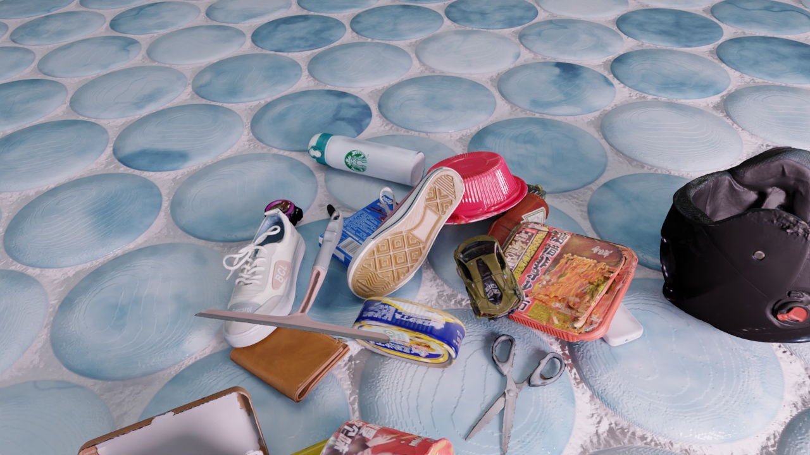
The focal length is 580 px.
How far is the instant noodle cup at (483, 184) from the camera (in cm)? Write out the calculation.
Edges: (447, 220), (527, 190)
Real size across the line of sight ≈ 14.5 cm
Size in pixels = √((527 − 447)² + (220 − 190)²) = 85 px
Depth = focal length × real size ÷ size in pixels = 580 × 14.5 ÷ 85 = 98.9 cm
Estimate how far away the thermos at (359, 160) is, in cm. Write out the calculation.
Edges: (308, 144), (424, 171)
Real size across the line of sight ≈ 22.6 cm
Size in pixels = √((424 − 308)² + (171 − 144)²) = 119 px
Depth = focal length × real size ÷ size in pixels = 580 × 22.6 ÷ 119 = 110.2 cm
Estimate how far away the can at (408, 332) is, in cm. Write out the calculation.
Edges: (356, 317), (459, 347)
Real size across the line of sight ≈ 14.4 cm
Size in pixels = √((459 − 356)² + (347 − 317)²) = 107 px
Depth = focal length × real size ÷ size in pixels = 580 × 14.4 ÷ 107 = 78.1 cm
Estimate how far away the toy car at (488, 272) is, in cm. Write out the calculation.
Edges: (467, 239), (505, 316)
Real size across the line of sight ≈ 11.6 cm
Size in pixels = √((505 − 467)² + (316 − 239)²) = 86 px
Depth = focal length × real size ÷ size in pixels = 580 × 11.6 ÷ 86 = 78.2 cm
